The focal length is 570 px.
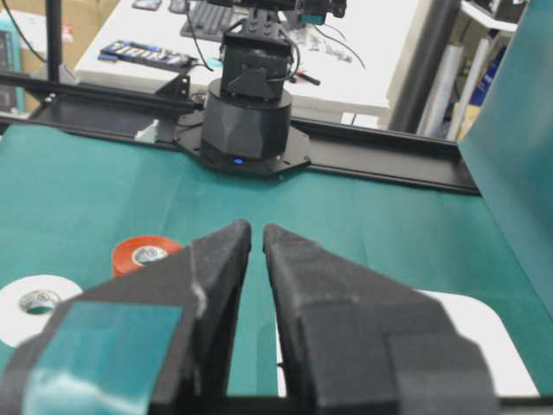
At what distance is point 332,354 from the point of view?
0.08 m

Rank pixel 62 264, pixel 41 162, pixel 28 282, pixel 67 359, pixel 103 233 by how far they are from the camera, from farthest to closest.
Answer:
1. pixel 41 162
2. pixel 103 233
3. pixel 62 264
4. pixel 28 282
5. pixel 67 359

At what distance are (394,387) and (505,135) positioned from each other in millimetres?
766

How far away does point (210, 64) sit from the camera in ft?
3.91

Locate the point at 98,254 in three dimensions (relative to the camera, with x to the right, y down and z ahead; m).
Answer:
(-0.186, 0.049, 0.593)

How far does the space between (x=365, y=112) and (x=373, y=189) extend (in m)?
0.41

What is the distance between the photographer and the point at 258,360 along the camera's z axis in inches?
19.71

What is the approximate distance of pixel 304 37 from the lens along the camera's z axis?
1532 mm

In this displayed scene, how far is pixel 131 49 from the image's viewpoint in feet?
3.89

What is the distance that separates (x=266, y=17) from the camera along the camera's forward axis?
0.72 metres

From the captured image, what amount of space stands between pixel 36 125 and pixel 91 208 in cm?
23.8

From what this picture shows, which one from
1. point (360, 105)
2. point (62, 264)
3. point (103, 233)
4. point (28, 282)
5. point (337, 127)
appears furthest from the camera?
point (360, 105)

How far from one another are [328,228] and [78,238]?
29.8 centimetres

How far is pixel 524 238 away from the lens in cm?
69.5

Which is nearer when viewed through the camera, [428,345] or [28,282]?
[428,345]

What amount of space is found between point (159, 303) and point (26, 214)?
60.3 centimetres

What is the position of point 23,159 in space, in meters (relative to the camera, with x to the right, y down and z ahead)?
(-0.327, -0.061, 0.730)

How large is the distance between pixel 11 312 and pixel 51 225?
0.17 m

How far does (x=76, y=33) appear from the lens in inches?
71.11

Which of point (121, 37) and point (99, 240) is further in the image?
point (121, 37)

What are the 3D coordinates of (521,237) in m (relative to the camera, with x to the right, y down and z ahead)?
(0.302, 0.037, 0.702)

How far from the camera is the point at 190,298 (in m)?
0.09

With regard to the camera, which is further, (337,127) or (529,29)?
(337,127)
